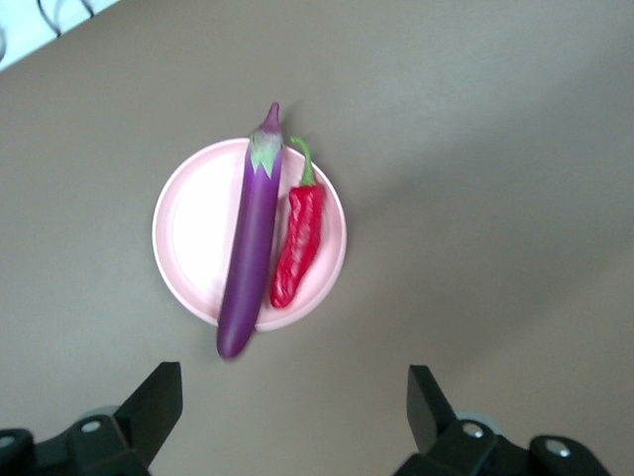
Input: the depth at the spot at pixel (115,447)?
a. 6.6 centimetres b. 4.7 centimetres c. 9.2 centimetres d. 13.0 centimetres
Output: c. 9.2 centimetres
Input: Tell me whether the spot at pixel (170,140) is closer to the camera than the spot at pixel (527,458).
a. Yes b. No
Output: b. No
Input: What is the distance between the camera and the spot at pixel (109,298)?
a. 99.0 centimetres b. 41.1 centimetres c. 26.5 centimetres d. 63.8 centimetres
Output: b. 41.1 centimetres
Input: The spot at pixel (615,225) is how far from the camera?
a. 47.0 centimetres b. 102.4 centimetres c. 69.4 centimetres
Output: a. 47.0 centimetres
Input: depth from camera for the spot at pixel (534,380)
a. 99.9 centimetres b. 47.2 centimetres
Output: b. 47.2 centimetres
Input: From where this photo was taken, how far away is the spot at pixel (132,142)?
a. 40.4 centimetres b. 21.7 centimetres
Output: a. 40.4 centimetres
